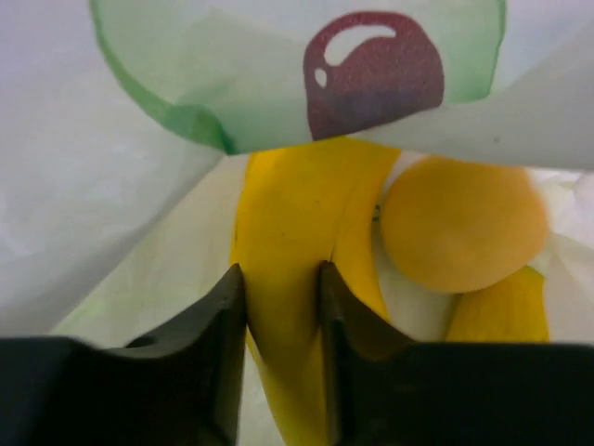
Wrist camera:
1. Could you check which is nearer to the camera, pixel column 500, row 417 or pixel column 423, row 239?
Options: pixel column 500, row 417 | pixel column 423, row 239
pixel column 500, row 417
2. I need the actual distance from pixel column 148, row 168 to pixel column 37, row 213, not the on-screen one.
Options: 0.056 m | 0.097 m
0.056 m
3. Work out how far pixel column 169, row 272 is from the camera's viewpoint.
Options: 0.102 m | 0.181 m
0.181 m
